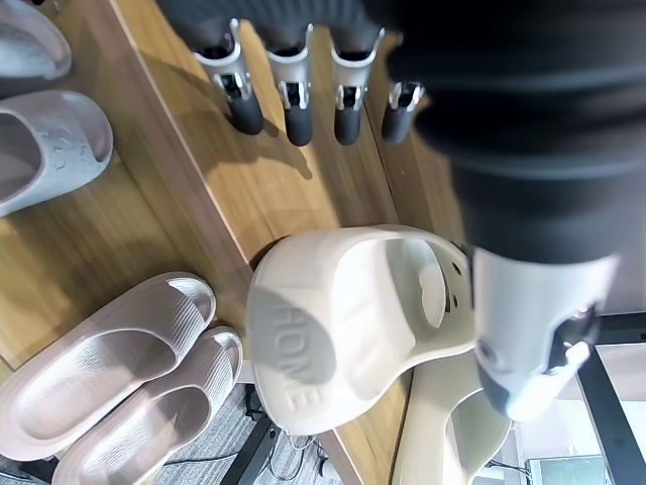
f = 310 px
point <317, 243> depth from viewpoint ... 14.1 cm
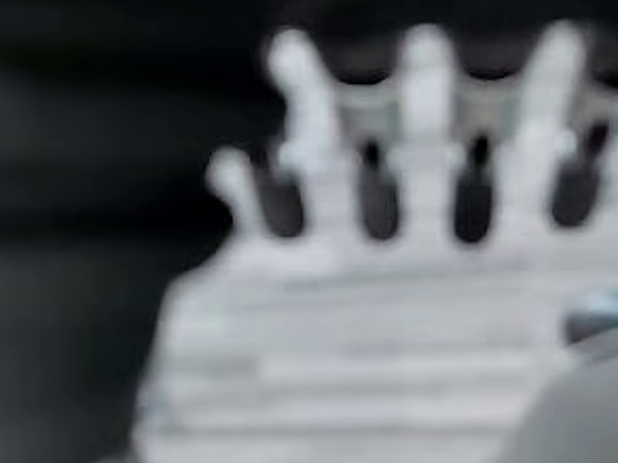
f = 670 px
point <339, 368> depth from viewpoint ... 70.6 cm
